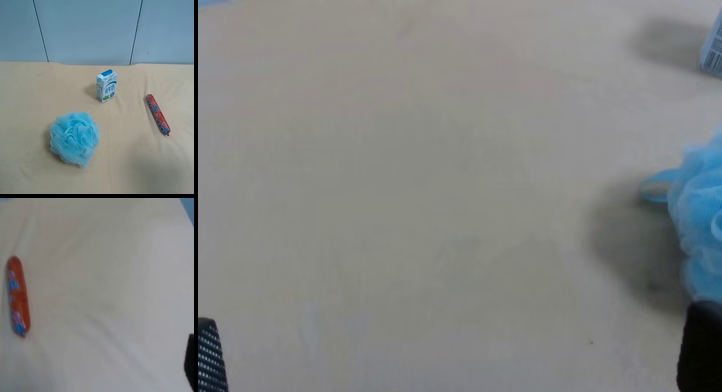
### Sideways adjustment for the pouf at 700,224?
16.8 cm to the right

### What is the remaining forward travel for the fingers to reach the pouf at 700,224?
22.8 cm

